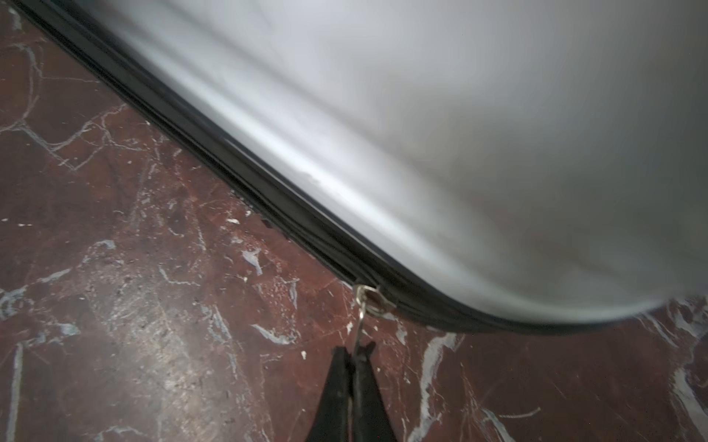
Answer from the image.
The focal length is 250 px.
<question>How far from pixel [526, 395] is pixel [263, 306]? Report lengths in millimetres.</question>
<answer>They're about 223 mm apart.</answer>
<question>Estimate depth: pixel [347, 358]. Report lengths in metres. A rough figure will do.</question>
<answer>0.08 m or so.</answer>
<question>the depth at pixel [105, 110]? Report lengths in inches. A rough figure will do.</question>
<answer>It's about 10 in away.</answer>
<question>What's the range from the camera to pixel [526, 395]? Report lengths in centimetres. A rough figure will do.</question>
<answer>That's 20 cm.</answer>
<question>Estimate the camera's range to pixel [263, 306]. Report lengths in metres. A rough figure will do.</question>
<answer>Roughly 0.21 m from the viewpoint.</answer>
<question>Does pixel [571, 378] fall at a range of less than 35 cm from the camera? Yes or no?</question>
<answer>Yes</answer>
